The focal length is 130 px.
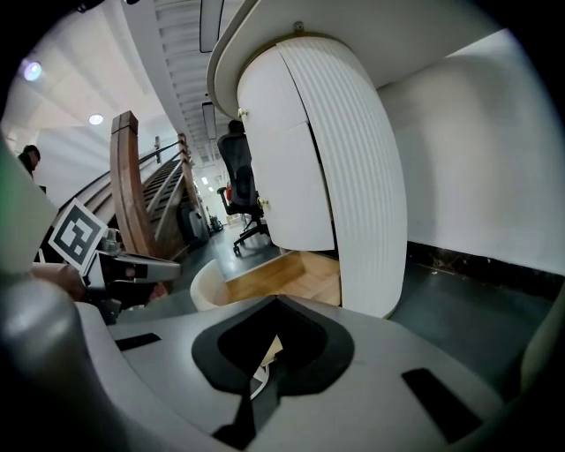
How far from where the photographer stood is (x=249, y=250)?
123.9cm

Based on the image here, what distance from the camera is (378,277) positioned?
22.6 cm

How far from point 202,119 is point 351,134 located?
369.7 cm

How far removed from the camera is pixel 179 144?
231.7cm

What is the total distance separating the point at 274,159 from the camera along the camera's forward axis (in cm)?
23.3

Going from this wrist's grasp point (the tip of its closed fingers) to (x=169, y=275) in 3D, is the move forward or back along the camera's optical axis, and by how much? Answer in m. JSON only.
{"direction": "forward", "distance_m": 0.047}

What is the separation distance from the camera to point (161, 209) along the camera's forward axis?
1.303 m

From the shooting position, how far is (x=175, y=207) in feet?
5.575

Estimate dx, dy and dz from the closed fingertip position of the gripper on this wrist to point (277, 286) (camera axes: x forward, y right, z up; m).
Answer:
(0.337, -0.009, -0.153)

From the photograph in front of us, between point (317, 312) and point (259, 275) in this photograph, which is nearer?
point (317, 312)

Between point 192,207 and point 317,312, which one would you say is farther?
point 192,207

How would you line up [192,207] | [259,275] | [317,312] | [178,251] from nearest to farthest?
[317,312], [259,275], [178,251], [192,207]

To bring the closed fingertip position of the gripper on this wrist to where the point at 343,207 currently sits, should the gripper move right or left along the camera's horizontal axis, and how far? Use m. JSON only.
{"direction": "right", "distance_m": 0.105}

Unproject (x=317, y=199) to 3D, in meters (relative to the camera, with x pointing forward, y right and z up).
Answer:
(0.208, 0.057, 0.046)

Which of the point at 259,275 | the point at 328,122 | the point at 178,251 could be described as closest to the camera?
the point at 328,122

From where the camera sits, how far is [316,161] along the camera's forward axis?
19.2 cm

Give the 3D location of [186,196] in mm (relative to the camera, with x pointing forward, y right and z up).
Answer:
(2344, -1945, 637)

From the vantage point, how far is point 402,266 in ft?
0.790

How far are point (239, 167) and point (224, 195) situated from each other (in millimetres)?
349

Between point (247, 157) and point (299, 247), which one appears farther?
point (247, 157)

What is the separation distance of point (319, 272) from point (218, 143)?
3.794ft

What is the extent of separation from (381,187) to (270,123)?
0.230 metres

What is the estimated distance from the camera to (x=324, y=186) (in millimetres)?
198

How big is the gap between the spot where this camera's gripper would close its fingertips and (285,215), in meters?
0.168

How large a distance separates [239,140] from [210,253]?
50.10 inches

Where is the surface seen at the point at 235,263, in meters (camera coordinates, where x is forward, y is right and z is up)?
(1.034, -0.382, -0.293)

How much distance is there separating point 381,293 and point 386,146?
0.302 m
